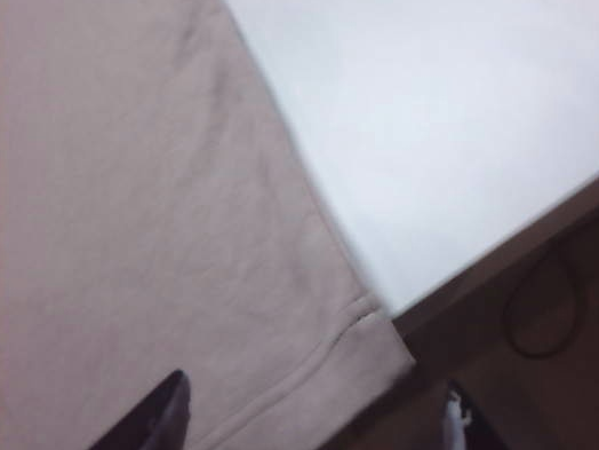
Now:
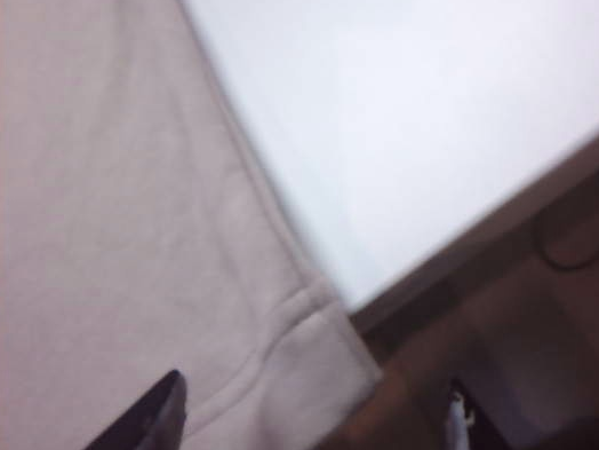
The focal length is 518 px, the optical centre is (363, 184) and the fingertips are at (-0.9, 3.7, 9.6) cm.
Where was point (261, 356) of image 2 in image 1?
[328, 345]
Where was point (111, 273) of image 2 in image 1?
[187, 292]
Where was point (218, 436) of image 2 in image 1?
[282, 413]
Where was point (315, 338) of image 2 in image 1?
[371, 329]
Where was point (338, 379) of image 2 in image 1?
[386, 358]
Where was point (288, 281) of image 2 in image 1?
[353, 289]
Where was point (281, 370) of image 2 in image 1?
[345, 352]
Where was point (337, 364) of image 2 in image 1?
[387, 348]
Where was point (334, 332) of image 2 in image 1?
[384, 326]
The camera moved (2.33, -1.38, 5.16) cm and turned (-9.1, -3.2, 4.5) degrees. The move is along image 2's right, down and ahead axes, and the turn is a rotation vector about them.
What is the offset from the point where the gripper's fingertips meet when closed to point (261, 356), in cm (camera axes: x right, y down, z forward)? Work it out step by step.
Same point in image 1: (328, 345)
Lens distortion: small
Without the rotation = (328, 345) rotated by (9.1, 3.2, -4.5) degrees = (367, 259)
Disparity in x = 367 - 261 = 106 px
Pixels from centre = 367 - 363 = 4 px
Depth = (focal length * move right - pixels from centre * move ahead) / disparity = (518 * 2.33 - 4 * 5.16) / 106 = (1206.94 - 20.64) / 106 = 1186.3 / 106 = 11.2 cm
Right of the camera = (x - centre x) * depth / focal length = (261 - 363) * 11.2 / 518 = -2.2 cm
Down from the camera = (y - centre y) * depth / focal length = (356 - 184) * 11.2 / 518 = 3.7 cm
From the fingertips = (right, down, depth) - fingertips = (-2.2, 3.7, 11.2) - (-0.9, 3.7, 9.6) = (-1.3, 0.0, 1.6) cm
Between the fingers? maybe
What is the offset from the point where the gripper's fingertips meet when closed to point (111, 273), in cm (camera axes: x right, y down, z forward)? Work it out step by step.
Same point in image 1: (187, 292)
Lens distortion: small
Without the rotation = (187, 292) rotated by (9.1, 3.2, -4.5) degrees = (228, 219)
Disparity in x = 228 - 111 = 117 px
Pixels from centre = 228 - 363 = -135 px
Depth = (focal length * move right - pixels from centre * move ahead) / disparity = (518 * 2.33 - (-135) * 5.16) / 117 = (1206.94 - (-696.6)) / 117 = 1903.54 / 117 = 16.3 cm
Right of the camera = (x - centre x) * depth / focal length = (111 - 363) * 16.3 / 518 = -7.9 cm
Down from the camera = (y - centre y) * depth / focal length = (273 - 184) * 16.3 / 518 = 2.8 cm
From the fingertips = (right, down, depth) - fingertips = (-7.9, 2.8, 16.3) - (-0.9, 3.7, 9.6) = (-7.0, -0.9, 6.7) cm
Between the fingers? no
